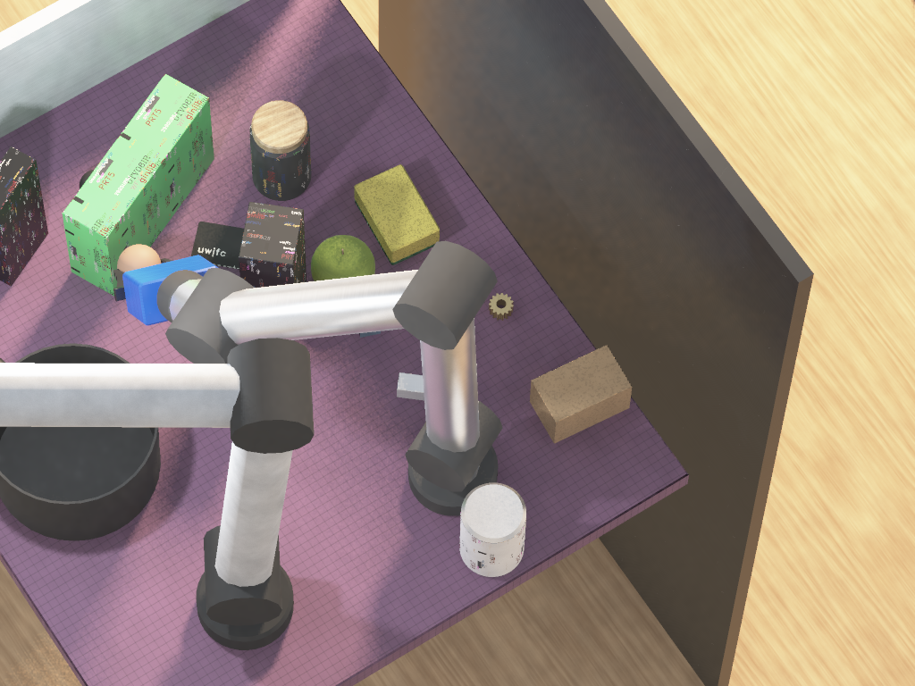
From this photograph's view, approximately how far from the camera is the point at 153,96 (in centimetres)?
485.3

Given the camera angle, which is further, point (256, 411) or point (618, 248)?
point (618, 248)

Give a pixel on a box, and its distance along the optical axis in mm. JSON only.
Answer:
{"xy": [580, 394], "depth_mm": 4800}

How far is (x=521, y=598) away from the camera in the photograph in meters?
5.701

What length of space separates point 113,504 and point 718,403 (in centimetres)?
74.9

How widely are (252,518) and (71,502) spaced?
322 mm

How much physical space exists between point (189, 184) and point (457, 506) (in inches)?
20.75

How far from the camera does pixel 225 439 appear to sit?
4836 millimetres

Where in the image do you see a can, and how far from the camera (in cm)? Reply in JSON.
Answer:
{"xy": [492, 530], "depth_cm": 467.3}

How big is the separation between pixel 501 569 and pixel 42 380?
73.2 centimetres

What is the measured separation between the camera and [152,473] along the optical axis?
4.756 metres

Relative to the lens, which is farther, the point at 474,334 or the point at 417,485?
the point at 417,485

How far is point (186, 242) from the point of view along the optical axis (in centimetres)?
494.5

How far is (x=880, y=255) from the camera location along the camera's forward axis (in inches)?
233.60

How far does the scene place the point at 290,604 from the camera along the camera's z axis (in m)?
4.714

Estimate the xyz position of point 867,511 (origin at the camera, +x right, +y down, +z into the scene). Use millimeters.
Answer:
(568, 233, 5764)

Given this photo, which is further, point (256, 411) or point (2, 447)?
point (2, 447)

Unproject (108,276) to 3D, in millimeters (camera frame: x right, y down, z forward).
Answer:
(-409, -78, 4869)

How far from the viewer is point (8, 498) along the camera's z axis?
4745mm
